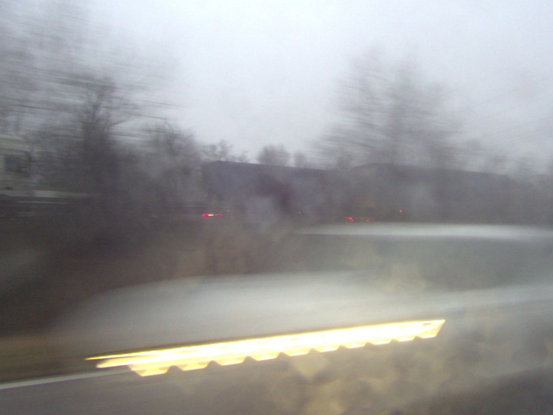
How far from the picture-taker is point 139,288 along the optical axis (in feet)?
31.0

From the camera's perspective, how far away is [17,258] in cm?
952

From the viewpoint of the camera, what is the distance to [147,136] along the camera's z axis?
13.3 meters

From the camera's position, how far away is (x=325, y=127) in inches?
720

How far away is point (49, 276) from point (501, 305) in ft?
24.8

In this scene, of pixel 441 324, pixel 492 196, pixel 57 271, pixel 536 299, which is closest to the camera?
pixel 441 324

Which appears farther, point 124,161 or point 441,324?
point 124,161

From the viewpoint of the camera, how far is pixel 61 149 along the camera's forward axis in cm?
954

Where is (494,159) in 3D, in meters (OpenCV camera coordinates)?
(8.31, -1.76, 19.46)

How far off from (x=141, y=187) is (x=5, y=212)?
4.59 metres

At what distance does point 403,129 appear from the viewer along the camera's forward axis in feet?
50.3

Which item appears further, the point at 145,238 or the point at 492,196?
the point at 492,196

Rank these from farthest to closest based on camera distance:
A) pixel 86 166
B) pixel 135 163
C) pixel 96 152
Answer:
pixel 135 163
pixel 96 152
pixel 86 166

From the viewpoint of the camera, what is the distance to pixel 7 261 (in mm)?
9110

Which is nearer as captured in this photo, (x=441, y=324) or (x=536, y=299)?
(x=441, y=324)

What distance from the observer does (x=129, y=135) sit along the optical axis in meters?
13.3

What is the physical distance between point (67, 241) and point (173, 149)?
4.15m

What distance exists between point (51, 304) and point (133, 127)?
6012mm

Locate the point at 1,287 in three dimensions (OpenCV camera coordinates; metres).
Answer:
(-4.68, 1.31, 8.42)

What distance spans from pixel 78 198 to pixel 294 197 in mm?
4928

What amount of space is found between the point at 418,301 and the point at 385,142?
12067 mm

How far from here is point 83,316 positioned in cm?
897

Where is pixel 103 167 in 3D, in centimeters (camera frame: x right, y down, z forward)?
(-377, -83, 1086)
